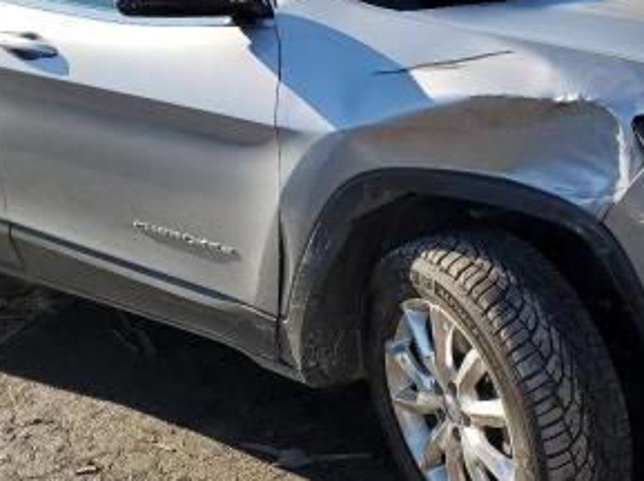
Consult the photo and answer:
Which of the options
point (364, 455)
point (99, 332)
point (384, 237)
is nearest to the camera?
point (384, 237)

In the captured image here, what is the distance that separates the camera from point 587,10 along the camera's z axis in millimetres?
2824

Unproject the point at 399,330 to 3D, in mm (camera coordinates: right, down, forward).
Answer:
(192, 221, 2841)

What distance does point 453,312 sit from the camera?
2590mm

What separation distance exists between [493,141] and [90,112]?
4.38 feet

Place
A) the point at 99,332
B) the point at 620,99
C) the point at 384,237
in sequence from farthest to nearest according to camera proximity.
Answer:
the point at 99,332
the point at 384,237
the point at 620,99

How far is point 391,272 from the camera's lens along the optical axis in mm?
2760

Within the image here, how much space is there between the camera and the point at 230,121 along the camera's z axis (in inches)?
116

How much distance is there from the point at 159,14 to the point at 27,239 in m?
1.05

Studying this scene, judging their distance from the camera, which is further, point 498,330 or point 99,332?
point 99,332

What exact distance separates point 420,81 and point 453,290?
483mm

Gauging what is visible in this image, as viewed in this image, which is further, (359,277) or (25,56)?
(25,56)

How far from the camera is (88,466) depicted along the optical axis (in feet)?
11.4

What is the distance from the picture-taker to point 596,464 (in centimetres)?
248

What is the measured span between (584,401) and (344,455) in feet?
3.83

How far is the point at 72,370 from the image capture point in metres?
4.17

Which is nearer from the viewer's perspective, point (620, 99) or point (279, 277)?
point (620, 99)

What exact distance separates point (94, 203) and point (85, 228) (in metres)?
0.10

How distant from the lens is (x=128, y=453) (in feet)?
11.6

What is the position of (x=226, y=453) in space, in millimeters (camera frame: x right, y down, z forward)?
(-282, 633, 3509)

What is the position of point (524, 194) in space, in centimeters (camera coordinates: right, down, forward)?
(43, -10, 242)

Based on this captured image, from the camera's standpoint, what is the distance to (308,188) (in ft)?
9.23

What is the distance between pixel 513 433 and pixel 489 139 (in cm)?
65
